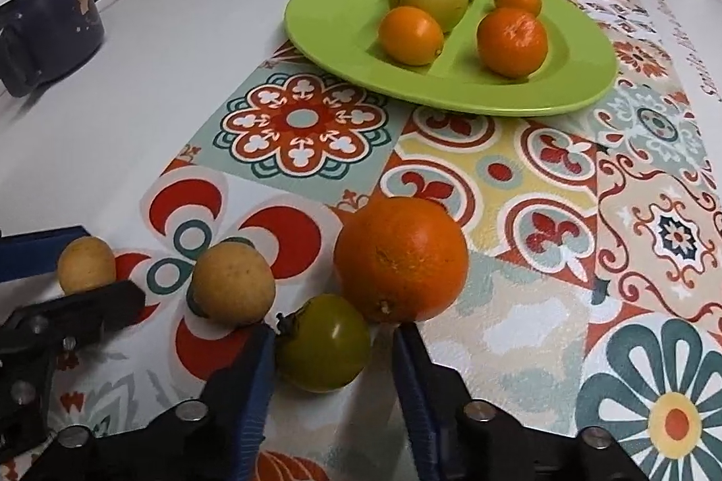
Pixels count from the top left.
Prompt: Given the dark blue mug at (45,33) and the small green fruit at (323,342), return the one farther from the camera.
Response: It would be the dark blue mug.

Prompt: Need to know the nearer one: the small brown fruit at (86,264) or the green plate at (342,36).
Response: I'd say the small brown fruit.

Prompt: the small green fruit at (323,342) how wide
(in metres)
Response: About 0.027 m, judging by the image.

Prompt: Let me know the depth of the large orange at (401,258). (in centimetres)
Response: Looks like 10.8 cm.

